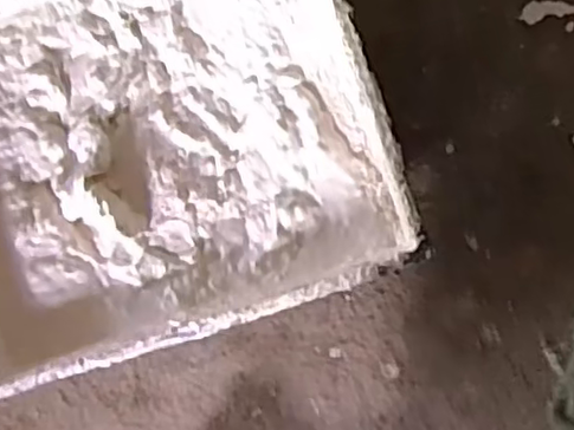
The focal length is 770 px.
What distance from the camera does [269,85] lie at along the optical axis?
1.777ft

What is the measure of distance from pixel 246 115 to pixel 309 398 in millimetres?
219

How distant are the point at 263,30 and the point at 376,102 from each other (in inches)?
4.15

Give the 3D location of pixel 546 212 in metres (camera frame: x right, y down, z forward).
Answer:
(0.186, -0.003, 0.568)

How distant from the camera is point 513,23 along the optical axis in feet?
1.847

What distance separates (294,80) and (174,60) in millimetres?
93

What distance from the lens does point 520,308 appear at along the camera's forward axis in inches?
22.52

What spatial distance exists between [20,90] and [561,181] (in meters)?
0.409

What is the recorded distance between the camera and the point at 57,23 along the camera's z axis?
564 mm

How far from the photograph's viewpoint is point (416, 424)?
0.584 metres

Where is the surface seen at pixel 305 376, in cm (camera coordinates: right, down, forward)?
(1.4, 12.1, 59.3)

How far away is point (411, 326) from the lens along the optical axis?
582 mm

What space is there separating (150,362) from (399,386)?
0.190 meters

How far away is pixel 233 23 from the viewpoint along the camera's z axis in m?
0.551

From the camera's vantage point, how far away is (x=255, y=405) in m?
0.598

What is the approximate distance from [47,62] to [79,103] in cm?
4.1

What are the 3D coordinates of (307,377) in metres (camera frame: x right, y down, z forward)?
(0.014, 0.122, 0.593)

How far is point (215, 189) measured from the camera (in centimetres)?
55.3
